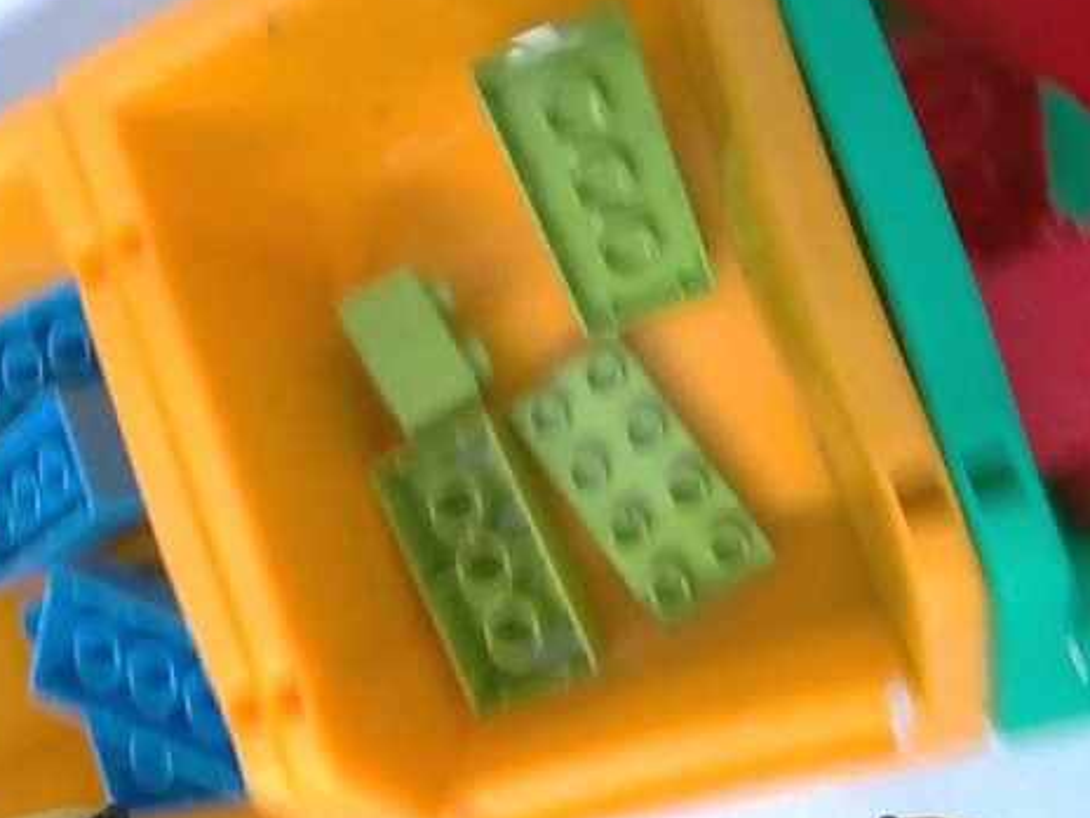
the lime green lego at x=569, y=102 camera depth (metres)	0.190
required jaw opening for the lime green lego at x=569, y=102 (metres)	0.030
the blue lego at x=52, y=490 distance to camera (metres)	0.229
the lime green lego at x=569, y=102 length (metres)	0.062
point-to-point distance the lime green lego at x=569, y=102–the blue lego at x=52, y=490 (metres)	0.153
